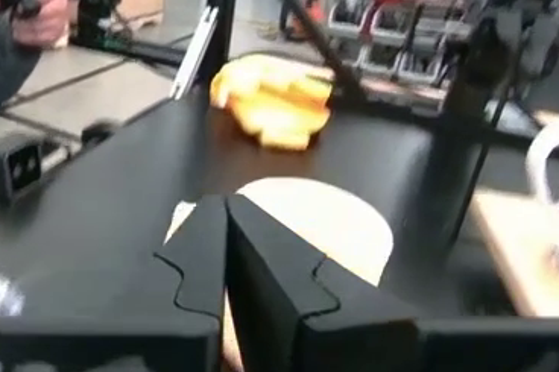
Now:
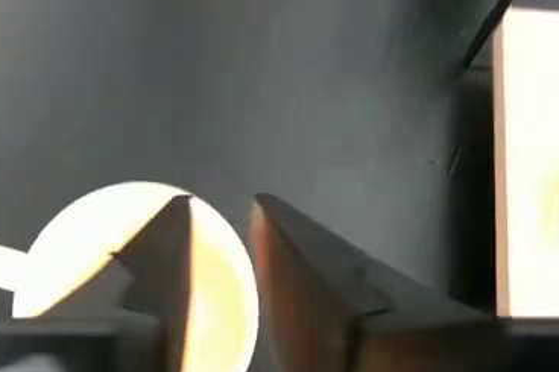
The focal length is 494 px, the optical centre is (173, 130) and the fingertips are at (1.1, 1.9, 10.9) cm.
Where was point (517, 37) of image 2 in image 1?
[490, 206]
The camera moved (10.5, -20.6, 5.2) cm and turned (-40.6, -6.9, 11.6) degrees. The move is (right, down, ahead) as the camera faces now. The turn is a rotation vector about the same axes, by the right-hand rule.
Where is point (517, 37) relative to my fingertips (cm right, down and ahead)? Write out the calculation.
In image 1: (490, 206)
Lens distortion: small
Corrected for the turn = (490, 206) rotated by (40.6, 6.9, -11.6) degrees = (643, -295)
Parallax in y = -295 - 37 = -332 px
Pixels from centre = -295 - 130 = -425 px
Depth = (focal length * move down - pixels from centre * move ahead) / parallax = (494 * (-20.6) - (-425) * 5.2) / (-332) = (-10176.4 - (-2210)) / (-332) = -7966.4 / (-332) = 24.0 cm
Right of the camera ≈ 16.9 cm
Down from the camera ≈ -4.6 cm
From the fingertips = (right, down, depth) - fingertips = (16.9, -4.6, 24.0) - (1.1, 1.9, 10.9) = (15.8, -6.5, 13.1) cm
If I closed now, would that point be between the fingertips? no
